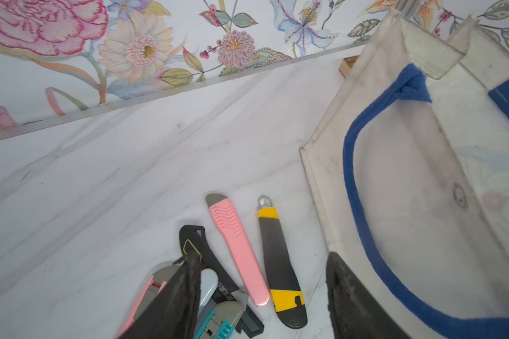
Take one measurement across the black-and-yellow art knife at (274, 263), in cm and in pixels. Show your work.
Physical size: about 3.5 cm
Endpoints: (264, 266), (289, 259)
Size in pixels = sqrt((289 - 264)^2 + (266 - 259)^2) = 26 px
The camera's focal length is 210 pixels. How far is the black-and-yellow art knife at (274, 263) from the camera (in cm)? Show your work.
Distance = focal length * physical size / size in pixels = 210 * 3.5 / 26 = 28.3 cm
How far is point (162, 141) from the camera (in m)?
0.382
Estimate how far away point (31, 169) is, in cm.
33.6
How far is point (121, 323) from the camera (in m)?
0.255
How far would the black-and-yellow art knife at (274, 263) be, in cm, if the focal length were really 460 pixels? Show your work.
Distance = focal length * physical size / size in pixels = 460 * 3.5 / 26 = 61.9 cm
